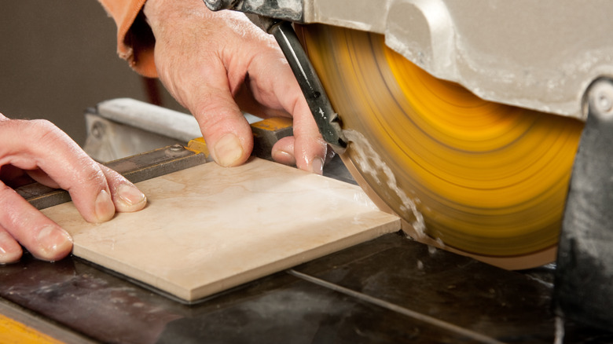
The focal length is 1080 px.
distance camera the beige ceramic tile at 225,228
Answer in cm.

Its depth is about 56.7 centimeters.

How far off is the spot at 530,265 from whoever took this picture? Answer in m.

Somewhere near 0.522 meters.

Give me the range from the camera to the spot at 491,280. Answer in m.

It's about 0.506 meters away.

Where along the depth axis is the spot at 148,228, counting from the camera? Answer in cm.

Maybe 57.3 centimeters.

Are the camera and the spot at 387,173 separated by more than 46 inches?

no

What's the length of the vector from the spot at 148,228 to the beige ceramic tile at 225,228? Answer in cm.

approx 4.2 centimeters

